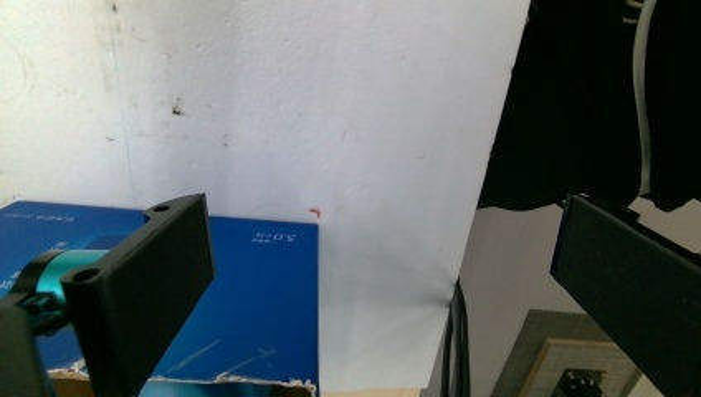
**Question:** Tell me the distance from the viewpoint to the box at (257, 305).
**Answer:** About 213 mm.

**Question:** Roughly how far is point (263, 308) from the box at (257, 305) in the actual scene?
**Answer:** About 5 mm.

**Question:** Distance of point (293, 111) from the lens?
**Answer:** 279 mm or so.

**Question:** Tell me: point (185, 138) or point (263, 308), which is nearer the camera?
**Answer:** Point (263, 308) is the nearer one.

